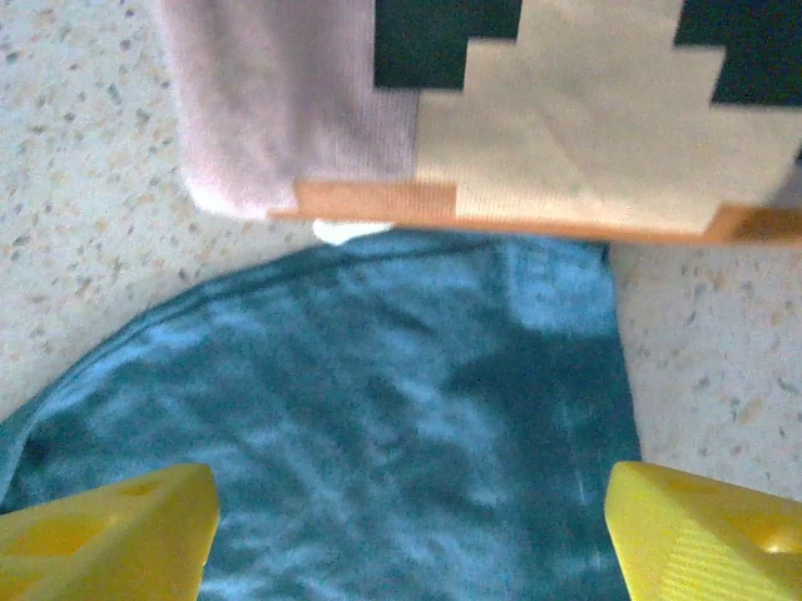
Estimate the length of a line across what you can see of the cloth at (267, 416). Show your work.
True span: about 18.4 cm
Edge pixels: (11, 416), (632, 416)
Span in the image = 632 - 11 = 621 px
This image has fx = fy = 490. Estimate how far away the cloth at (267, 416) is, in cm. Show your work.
Distance = focal length * true span / span in the image = 490 * 18.4 / 621 = 14.5 cm
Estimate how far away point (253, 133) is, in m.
0.077
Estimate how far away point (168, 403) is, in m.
0.144
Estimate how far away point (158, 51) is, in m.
0.118
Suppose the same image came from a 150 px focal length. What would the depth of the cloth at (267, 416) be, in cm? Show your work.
Distance = focal length * true span / span in the image = 150 * 18.4 / 621 = 4.4 cm
